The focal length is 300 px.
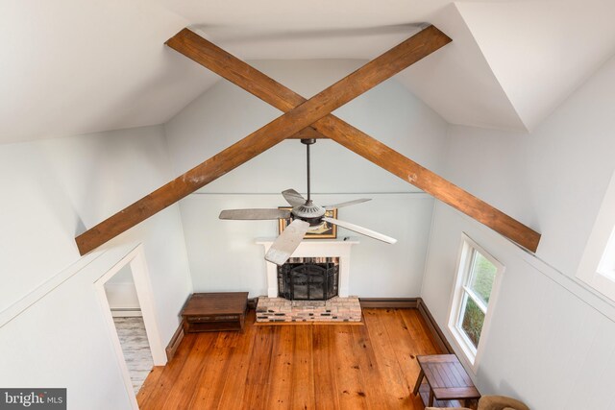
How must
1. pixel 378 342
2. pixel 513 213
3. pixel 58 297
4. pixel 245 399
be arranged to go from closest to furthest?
pixel 58 297 → pixel 513 213 → pixel 245 399 → pixel 378 342

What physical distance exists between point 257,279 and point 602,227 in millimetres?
4021

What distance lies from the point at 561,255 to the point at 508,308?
0.84m

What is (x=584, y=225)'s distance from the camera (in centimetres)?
200

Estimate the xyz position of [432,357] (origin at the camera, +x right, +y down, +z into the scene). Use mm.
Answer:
(1405, 1711, 3377)

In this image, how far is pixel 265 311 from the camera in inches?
179

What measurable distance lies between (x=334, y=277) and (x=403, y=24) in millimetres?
3534

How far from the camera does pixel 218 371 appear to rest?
3.81m

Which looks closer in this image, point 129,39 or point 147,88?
point 129,39

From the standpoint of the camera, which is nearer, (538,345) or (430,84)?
(538,345)

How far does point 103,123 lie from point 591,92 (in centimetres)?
363

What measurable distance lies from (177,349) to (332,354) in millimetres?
2109

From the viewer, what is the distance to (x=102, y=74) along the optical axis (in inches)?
74.2

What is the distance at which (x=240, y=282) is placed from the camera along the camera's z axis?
15.6ft

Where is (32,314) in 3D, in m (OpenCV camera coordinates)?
(-1.83, 0.73, 2.00)

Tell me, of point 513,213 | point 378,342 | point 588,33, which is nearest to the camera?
point 588,33

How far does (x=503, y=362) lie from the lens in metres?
2.87

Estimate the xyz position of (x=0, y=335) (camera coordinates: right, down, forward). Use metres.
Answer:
(-1.83, 0.78, 1.80)

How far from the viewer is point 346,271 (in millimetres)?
4602

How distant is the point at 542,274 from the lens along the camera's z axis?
2.38 meters

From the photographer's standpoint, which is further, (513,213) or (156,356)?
(156,356)

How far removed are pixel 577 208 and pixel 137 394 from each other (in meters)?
4.62

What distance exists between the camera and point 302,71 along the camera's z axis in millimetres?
3646
